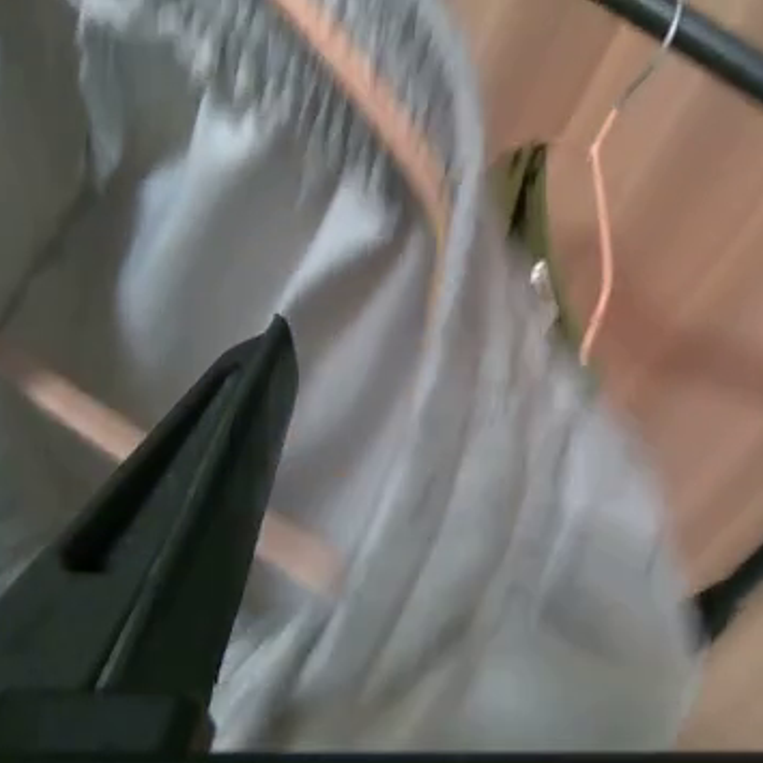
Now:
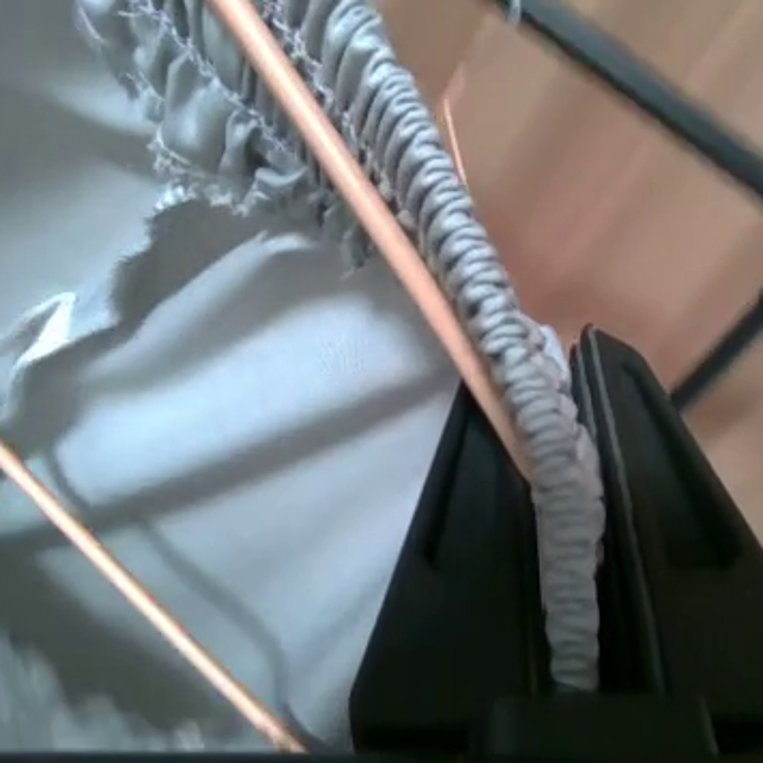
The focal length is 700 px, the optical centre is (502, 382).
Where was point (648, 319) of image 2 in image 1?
out of view
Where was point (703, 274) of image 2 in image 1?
out of view
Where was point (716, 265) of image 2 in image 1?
out of view
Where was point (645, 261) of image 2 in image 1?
out of view
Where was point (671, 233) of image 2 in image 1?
out of view
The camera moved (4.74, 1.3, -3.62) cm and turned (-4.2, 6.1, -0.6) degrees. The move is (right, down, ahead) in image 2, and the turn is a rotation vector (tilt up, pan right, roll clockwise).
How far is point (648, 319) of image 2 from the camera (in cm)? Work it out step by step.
Match in image 1: out of view, so can't triangulate
Depth by eye ≈ 75.2 cm
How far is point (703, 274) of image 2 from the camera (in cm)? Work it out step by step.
Match in image 1: out of view, so can't triangulate
Depth by eye ≈ 70.9 cm
